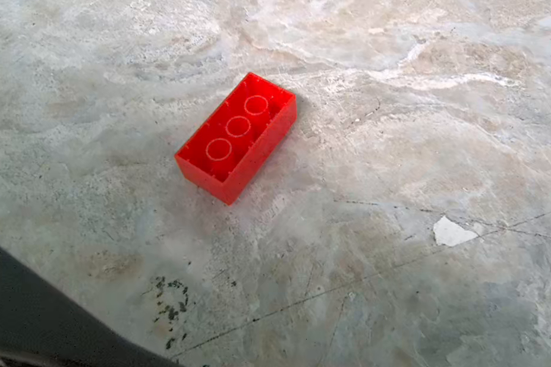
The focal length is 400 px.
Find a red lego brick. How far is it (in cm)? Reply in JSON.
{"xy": [242, 132], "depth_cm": 20.7}
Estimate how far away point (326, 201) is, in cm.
20.3
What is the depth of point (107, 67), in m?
0.252
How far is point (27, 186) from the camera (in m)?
0.211
